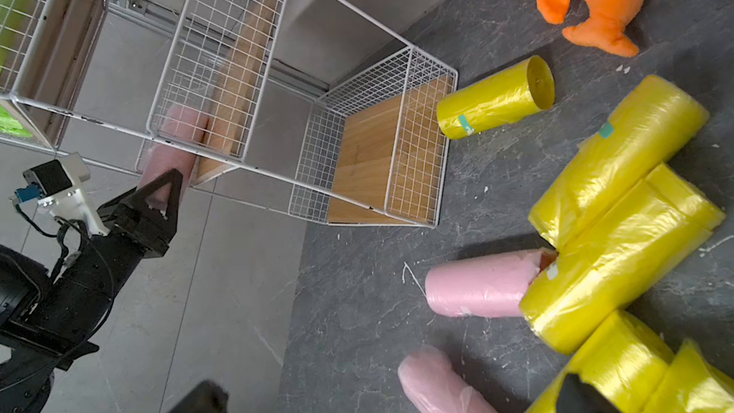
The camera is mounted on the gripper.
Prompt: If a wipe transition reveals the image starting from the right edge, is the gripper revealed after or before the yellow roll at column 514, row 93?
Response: after

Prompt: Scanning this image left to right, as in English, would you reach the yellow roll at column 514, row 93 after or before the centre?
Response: after

